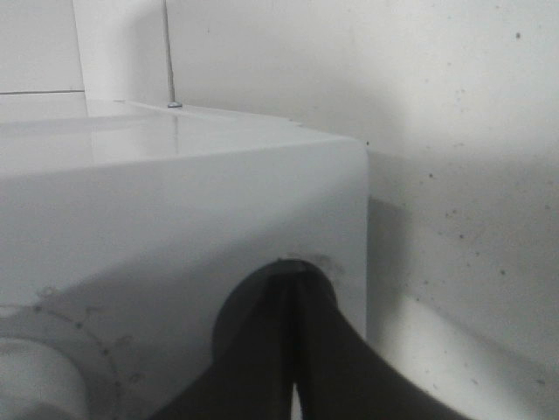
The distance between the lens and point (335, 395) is 2.6 inches.
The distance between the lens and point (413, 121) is 4.9 inches.
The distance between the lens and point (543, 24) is 3.6 inches.
